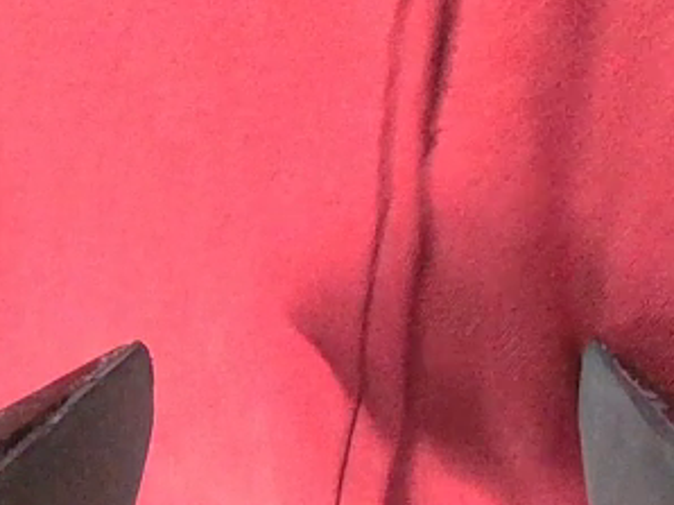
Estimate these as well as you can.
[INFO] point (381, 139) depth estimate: 14.3 cm
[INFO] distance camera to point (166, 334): 18.7 cm
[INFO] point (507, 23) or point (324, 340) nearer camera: point (507, 23)
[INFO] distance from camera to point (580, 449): 14.8 cm
